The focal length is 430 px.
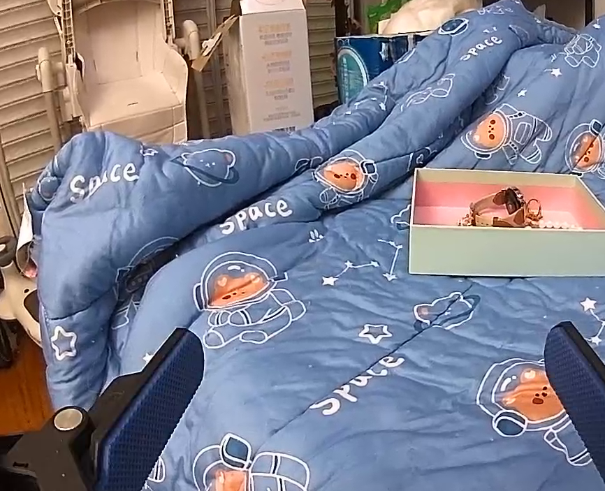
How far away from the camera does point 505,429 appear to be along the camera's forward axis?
0.682ft

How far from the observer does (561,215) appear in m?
0.439

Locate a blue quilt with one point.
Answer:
(376, 399)

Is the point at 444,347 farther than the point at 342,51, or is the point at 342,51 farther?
the point at 342,51

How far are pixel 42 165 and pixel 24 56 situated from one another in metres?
0.361

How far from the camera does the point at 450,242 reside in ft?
1.149

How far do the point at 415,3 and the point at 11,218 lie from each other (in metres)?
1.410

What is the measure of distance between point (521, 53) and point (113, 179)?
22.33 inches

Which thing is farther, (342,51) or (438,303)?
(342,51)

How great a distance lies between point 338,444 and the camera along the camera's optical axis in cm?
21.6

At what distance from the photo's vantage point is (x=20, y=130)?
1.155 metres

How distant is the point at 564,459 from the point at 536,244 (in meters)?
0.203

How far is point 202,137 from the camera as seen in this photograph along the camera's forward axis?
54.38 inches

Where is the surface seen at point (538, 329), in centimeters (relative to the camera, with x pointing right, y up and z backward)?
(17.4, -6.7, -28.3)

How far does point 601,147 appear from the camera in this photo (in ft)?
1.499

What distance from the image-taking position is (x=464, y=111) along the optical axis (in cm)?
55.3

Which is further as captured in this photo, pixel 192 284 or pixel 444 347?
pixel 192 284

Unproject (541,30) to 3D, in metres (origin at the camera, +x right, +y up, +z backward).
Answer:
(0.477, 0.438, -0.693)
